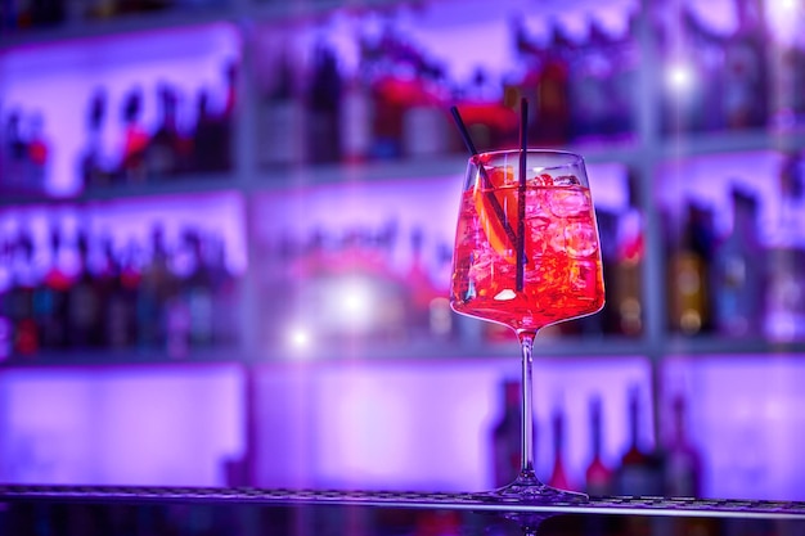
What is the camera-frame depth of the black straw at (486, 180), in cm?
84.4
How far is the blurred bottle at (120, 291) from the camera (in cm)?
259.6
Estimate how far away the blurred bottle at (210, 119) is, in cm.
253.7
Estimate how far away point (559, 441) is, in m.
2.242
